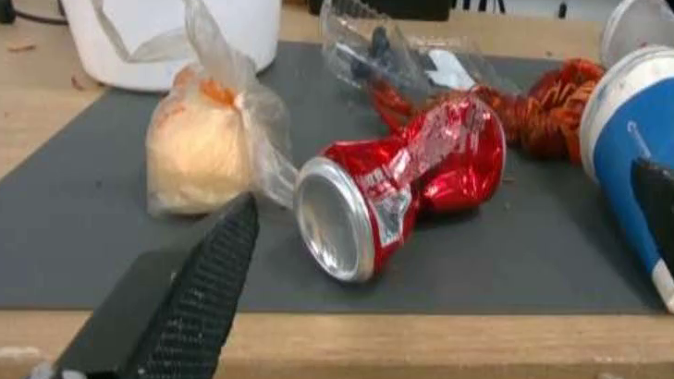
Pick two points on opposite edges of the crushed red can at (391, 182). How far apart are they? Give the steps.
Real span: about 13.3 cm
Endpoints: (304, 241), (495, 114)
Span in pixels = sqrt((495 - 304)^2 + (241 - 114)^2) = 229 px
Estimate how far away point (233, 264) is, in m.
0.104
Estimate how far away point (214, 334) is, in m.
0.094
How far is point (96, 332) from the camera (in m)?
0.072
